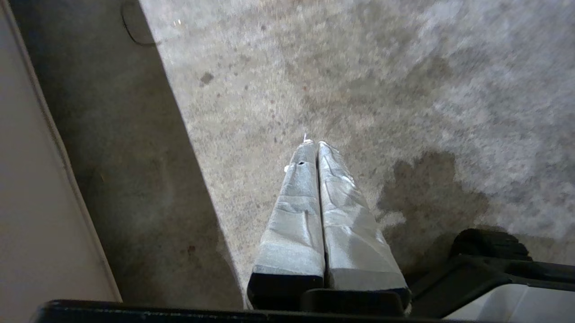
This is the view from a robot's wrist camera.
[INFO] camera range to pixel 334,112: 53.0 cm
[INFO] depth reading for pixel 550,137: 52.3 cm
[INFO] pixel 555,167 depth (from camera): 52.7 cm
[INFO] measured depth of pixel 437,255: 54.8 cm
